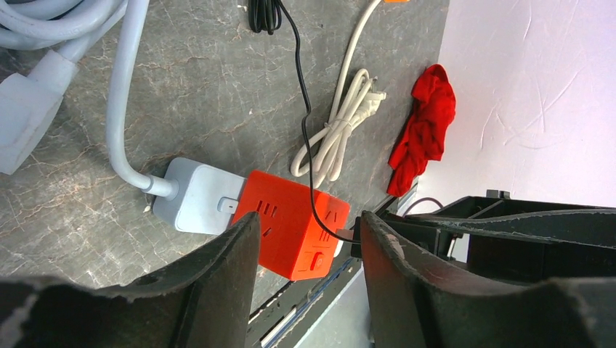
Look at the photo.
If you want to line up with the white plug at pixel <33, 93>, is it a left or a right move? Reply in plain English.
For the white plug at pixel <33, 93>, it's left.

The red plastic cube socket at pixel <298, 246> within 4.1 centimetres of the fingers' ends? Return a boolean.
False

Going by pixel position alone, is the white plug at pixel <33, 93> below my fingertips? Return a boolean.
False.

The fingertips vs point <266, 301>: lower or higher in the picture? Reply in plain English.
The fingertips are higher in the picture.

